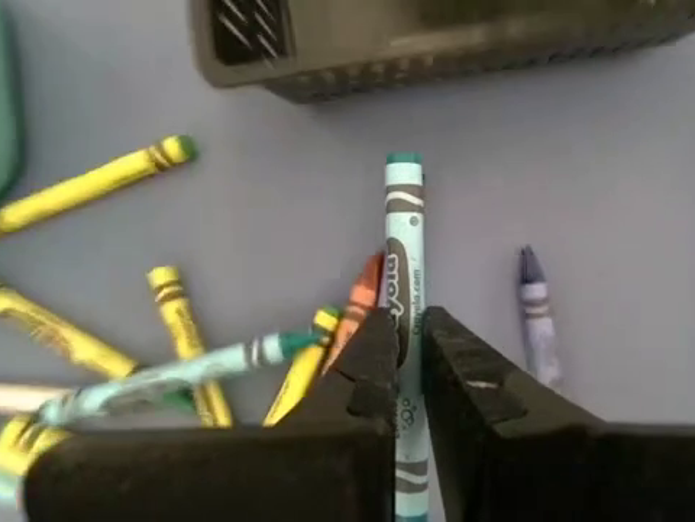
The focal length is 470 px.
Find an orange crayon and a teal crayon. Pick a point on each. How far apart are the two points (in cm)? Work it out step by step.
Orange crayon: at (365, 290), depth: about 15.2 cm
Teal crayon: at (129, 393), depth: about 14.8 cm
Difference across the image: about 8.1 cm
Depth difference = 15.2 - 14.8 = 0.4 cm
Total distance = sqrt(difference across the image^2 + depth difference^2) = sqrt(8.1^2 + 0.4^2) = 8.1 cm
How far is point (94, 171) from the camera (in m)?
0.158
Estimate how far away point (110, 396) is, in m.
0.147
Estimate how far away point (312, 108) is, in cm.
16.3
